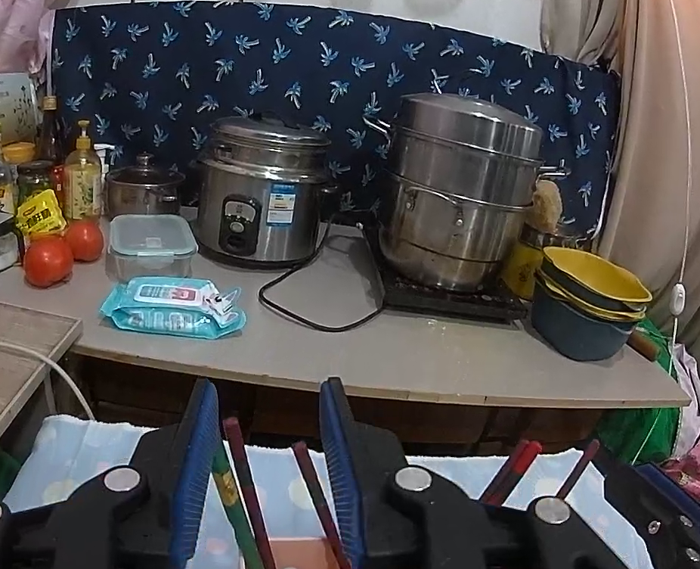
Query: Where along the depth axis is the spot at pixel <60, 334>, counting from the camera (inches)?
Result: 19.6
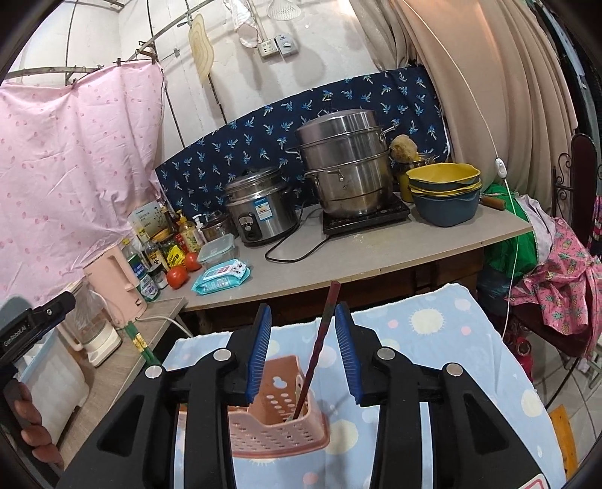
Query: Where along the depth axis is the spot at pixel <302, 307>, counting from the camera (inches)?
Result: 26.8
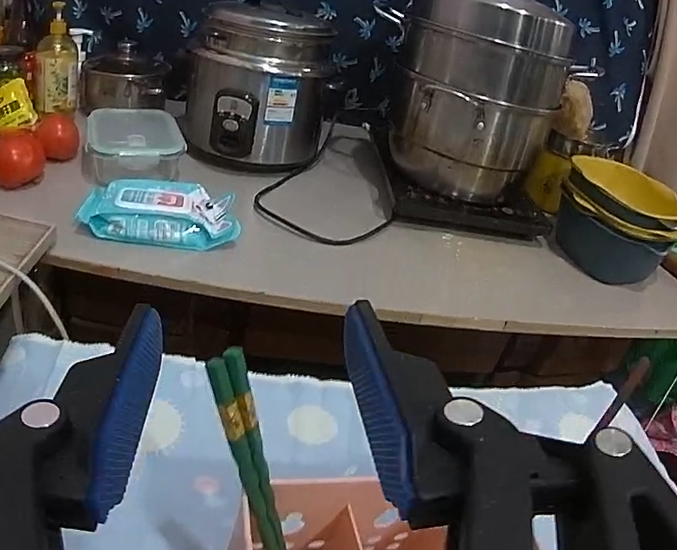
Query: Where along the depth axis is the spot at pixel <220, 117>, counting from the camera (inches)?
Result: 30.2
